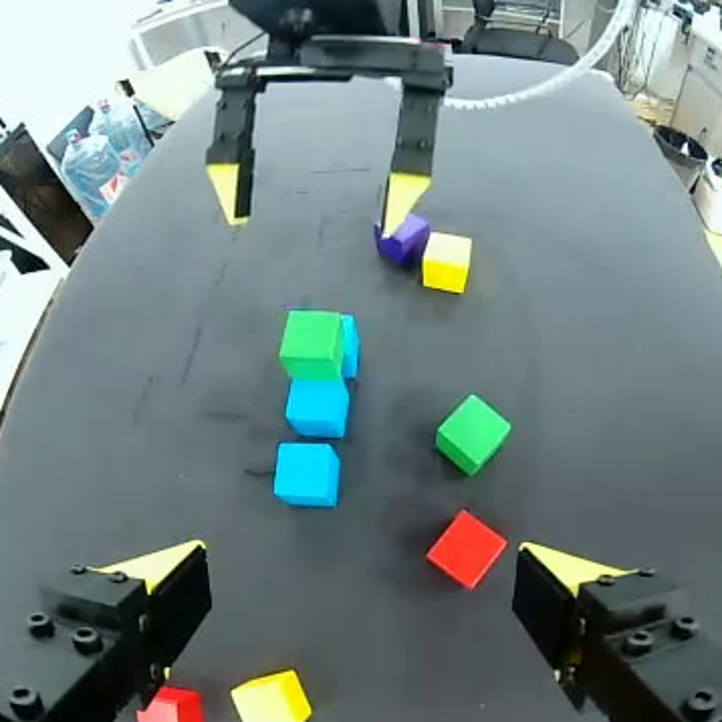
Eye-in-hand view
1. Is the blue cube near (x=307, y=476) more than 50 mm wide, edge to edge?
No.
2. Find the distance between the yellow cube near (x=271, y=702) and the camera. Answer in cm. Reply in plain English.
The depth of the yellow cube near (x=271, y=702) is 17.4 cm.
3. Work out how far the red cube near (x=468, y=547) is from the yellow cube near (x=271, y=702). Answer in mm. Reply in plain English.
From the red cube near (x=468, y=547) to the yellow cube near (x=271, y=702) it is 133 mm.
